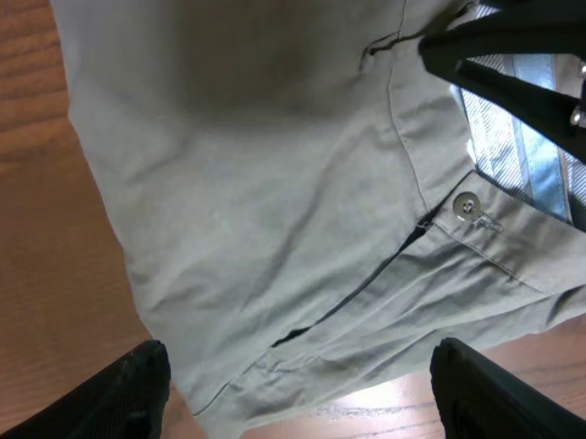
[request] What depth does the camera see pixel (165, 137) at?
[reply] 0.186 m
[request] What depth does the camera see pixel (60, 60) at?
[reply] 0.233 m
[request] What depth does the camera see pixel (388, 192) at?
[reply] 0.203 m
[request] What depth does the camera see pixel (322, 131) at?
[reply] 0.188 m
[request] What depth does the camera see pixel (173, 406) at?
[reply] 0.287 m
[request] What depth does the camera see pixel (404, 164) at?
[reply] 0.199 m
